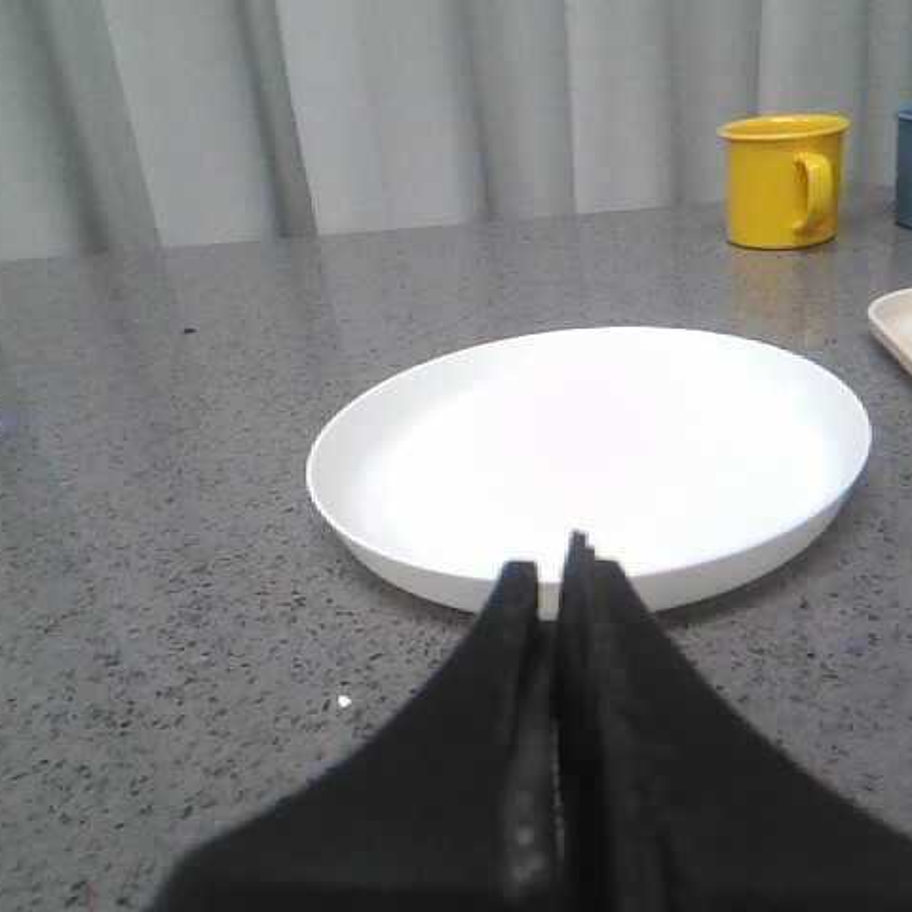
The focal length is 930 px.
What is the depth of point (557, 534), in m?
0.288
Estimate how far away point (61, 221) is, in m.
0.706
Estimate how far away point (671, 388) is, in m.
0.376
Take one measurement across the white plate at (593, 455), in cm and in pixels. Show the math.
Physical span ≈ 16.8 cm
Opposite edges: (308, 491), (869, 452)
Apparent span = √((869 - 308)² + (491 - 452)²) = 562 px
